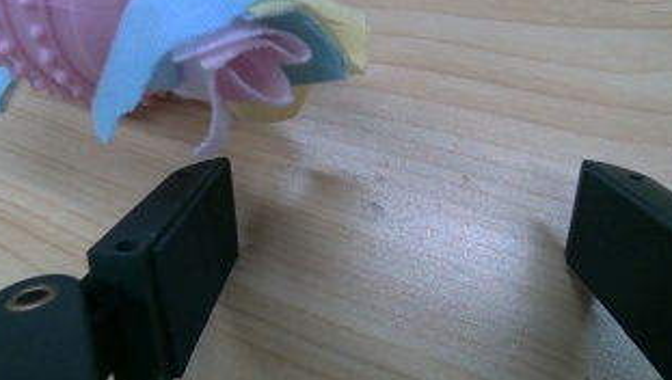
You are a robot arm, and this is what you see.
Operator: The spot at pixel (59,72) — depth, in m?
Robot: 0.091
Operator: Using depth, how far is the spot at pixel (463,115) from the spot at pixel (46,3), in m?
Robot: 0.090
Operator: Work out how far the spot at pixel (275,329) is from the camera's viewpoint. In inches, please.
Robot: 3.8
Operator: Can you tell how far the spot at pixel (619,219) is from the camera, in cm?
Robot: 7.4
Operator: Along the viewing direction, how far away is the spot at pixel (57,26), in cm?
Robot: 8.4
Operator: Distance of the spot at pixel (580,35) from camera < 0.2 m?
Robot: yes
